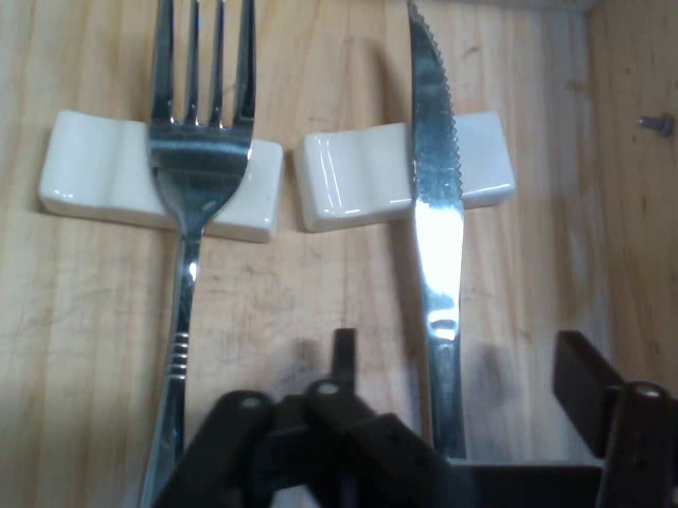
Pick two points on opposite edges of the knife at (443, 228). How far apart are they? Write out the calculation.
Real span ≈ 1.6 cm
Edges: (415, 229), (462, 228)
Apparent span = sqrt((462 - 415)^2 + (229 - 228)^2) = 47 px
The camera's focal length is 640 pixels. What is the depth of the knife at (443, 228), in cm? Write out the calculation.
Distance = focal length * real span / apparent span = 640 * 1.6 / 47 = 21.8 cm
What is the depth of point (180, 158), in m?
0.202
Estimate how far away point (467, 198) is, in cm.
22.6
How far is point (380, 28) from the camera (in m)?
0.249
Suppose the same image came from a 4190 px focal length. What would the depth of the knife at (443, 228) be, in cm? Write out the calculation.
Distance = focal length * real span / apparent span = 4190 * 1.6 / 47 = 142.6 cm
